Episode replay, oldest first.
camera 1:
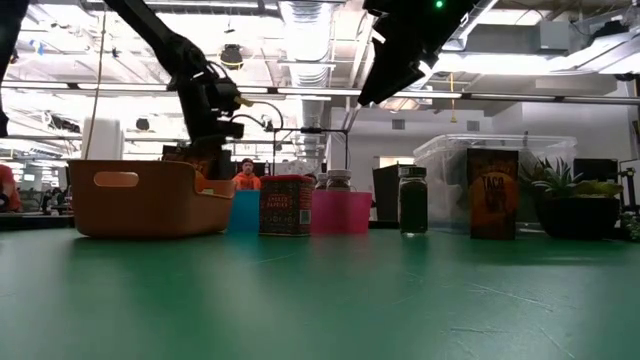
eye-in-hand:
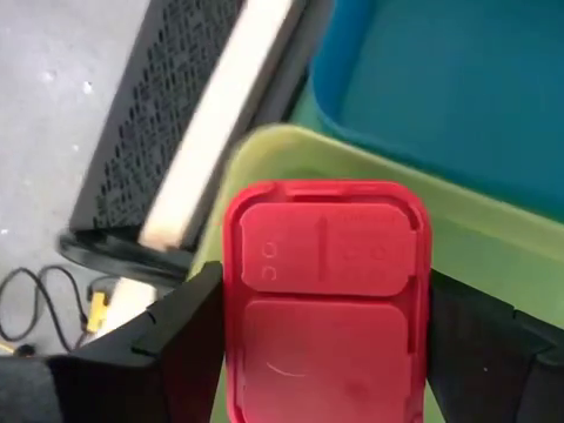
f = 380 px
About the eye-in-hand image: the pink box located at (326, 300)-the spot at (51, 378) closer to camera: The spot at (51, 378).
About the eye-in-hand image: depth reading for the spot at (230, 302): 9cm.
